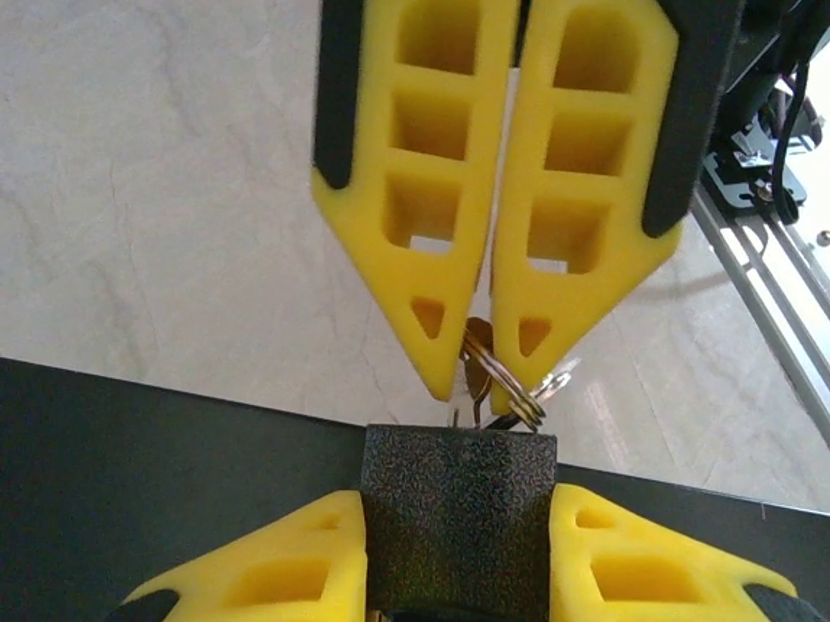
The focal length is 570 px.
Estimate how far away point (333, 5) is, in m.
0.075
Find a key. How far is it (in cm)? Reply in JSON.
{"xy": [476, 379], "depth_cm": 8.8}
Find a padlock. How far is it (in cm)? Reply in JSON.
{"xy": [459, 505], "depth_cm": 8.3}
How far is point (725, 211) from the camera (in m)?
0.410
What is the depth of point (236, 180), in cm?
38.1
